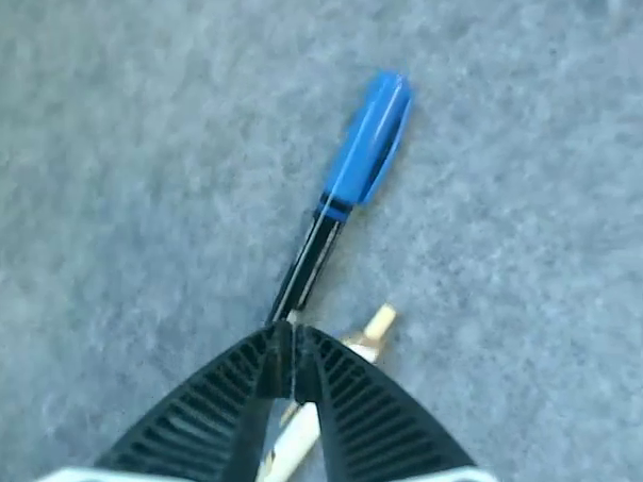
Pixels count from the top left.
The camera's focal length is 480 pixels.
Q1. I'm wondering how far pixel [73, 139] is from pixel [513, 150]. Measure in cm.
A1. ~15.7 centimetres

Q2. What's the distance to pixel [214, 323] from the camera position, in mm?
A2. ~178 millimetres

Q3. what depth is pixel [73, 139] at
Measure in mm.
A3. ~184 millimetres

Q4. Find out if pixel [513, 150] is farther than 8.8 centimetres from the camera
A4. yes

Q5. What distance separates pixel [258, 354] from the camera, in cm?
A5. ~11.5 centimetres

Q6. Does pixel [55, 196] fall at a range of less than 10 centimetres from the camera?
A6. no

